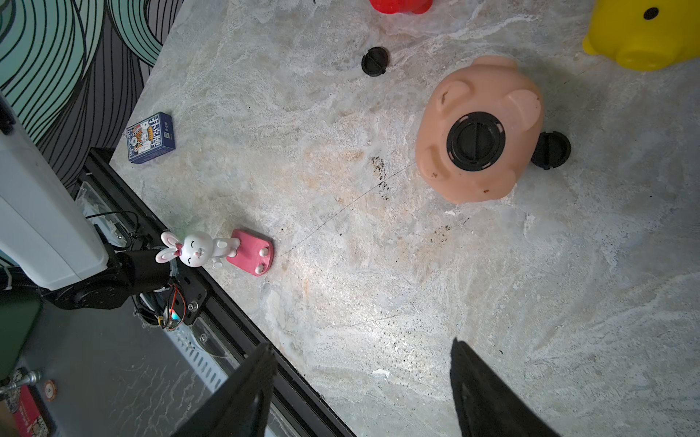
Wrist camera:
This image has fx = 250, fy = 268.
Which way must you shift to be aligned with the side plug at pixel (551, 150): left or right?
right

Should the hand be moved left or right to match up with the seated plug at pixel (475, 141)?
right

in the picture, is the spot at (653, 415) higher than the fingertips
no

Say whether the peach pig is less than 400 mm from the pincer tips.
yes

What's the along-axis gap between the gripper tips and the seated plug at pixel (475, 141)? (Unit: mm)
142

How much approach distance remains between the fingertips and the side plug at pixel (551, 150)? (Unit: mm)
200

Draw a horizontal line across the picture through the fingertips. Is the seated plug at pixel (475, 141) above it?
yes

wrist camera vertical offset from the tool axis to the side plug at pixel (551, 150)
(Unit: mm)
up by 30

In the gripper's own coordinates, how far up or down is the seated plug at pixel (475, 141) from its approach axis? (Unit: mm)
up by 49

